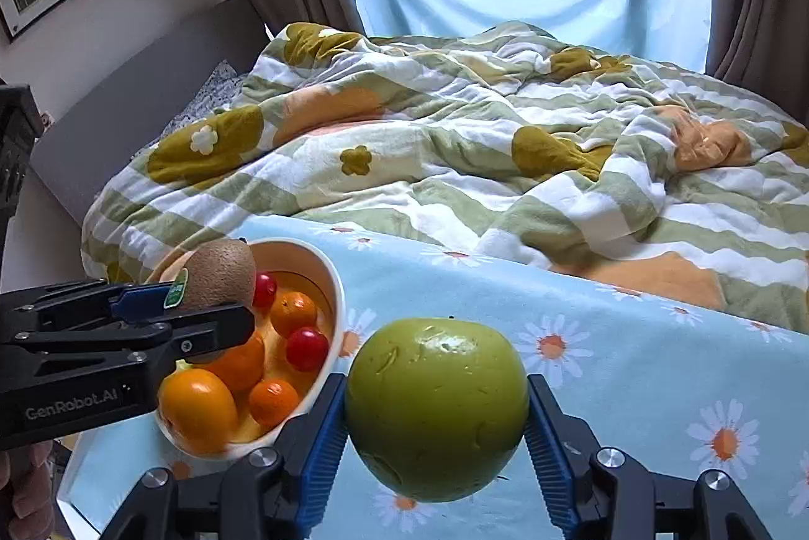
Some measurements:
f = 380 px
Input: How far does the green sticker at (175,296) lie from the point of view of this shot in centimetres?
Output: 14.8
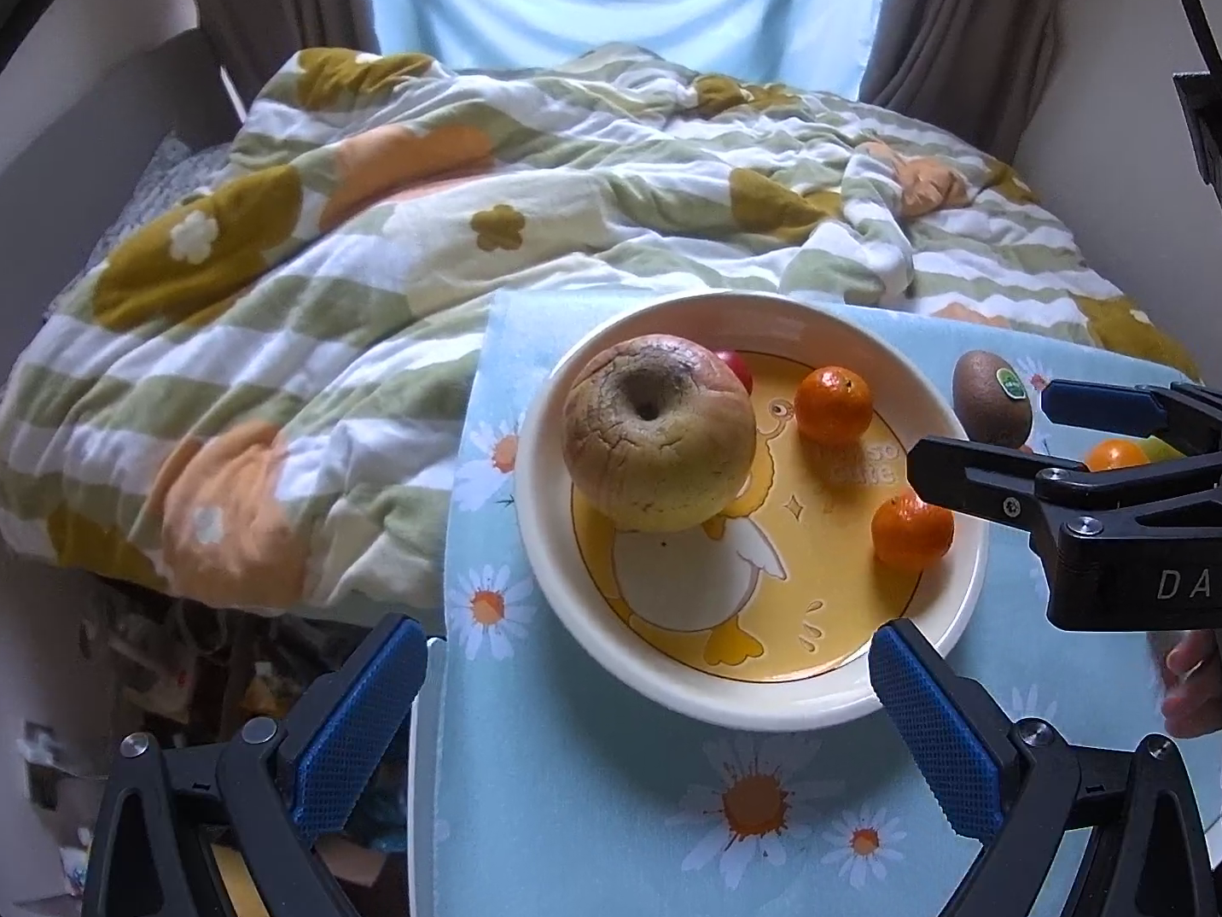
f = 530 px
Input: How far does the plate at (747,618) lie from the point of view of this shot in centimetres?
Output: 20.0
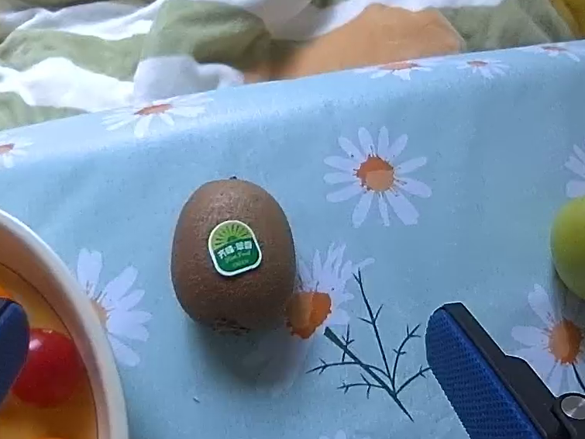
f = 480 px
Input: How far does the brown kiwi at (239,300) lie from the point of view of this shot in centimetres?
Output: 17.2
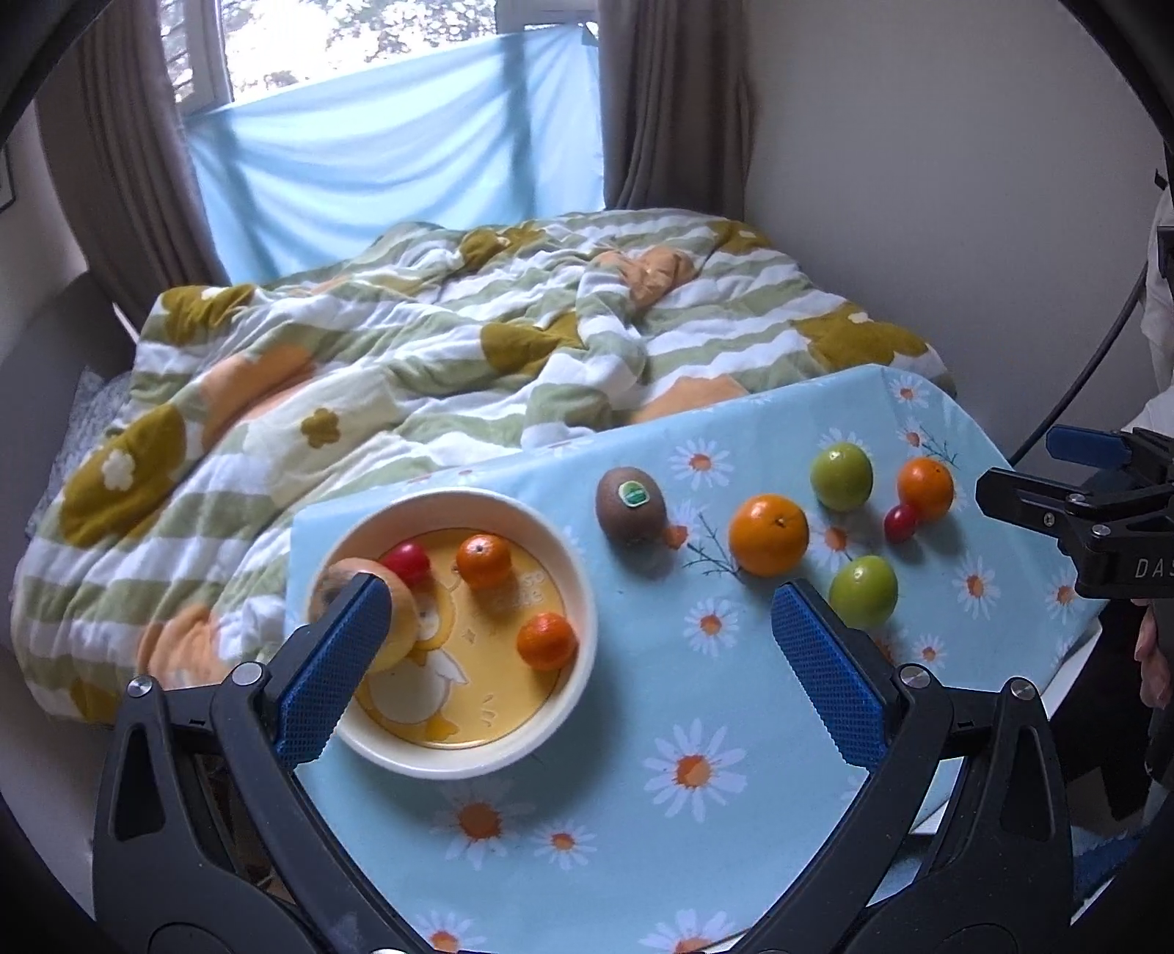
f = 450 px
Input: How far does the kiwi at (629,501) lie from the point of view of this shot in centimetres?
Output: 31.0
